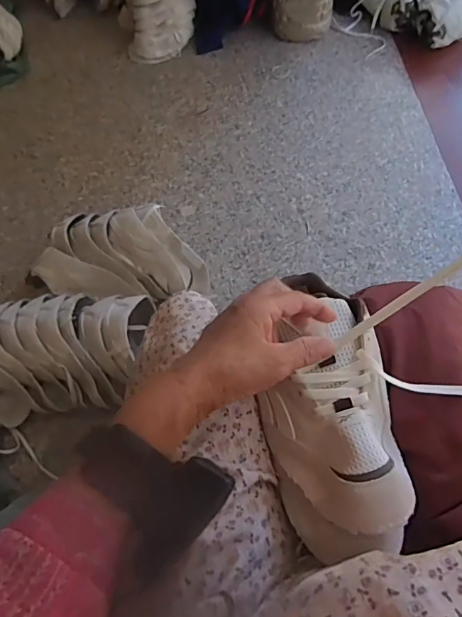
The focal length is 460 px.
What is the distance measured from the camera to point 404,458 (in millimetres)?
409

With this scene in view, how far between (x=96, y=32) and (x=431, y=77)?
106.5 centimetres

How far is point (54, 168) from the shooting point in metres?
1.16

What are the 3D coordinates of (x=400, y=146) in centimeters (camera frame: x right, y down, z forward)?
(43.1, -41.3, 110.9)

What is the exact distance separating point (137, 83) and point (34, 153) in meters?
0.36

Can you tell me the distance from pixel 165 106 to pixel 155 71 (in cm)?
16.3

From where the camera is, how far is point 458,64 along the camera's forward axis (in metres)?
1.27

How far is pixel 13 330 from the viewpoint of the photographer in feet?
2.68

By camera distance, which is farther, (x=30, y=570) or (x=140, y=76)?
(x=140, y=76)

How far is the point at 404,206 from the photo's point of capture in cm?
102.4

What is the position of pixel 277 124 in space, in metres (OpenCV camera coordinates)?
(0.123, -0.491, 1.170)

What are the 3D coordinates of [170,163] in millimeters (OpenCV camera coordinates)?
(-152, -371, 1139)

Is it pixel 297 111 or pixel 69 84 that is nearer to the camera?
pixel 297 111

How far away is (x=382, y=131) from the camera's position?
3.735 feet

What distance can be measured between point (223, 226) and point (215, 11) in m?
0.79

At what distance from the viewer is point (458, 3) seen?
1.19m

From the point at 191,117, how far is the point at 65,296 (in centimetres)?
63.3

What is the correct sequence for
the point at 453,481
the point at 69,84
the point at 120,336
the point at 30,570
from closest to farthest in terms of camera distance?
the point at 30,570 → the point at 453,481 → the point at 120,336 → the point at 69,84

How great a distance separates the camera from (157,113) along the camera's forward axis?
48.32 inches

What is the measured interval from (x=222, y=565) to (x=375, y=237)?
2.549 feet

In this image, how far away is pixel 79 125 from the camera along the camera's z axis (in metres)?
1.23

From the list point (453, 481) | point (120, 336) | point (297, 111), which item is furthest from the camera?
point (297, 111)
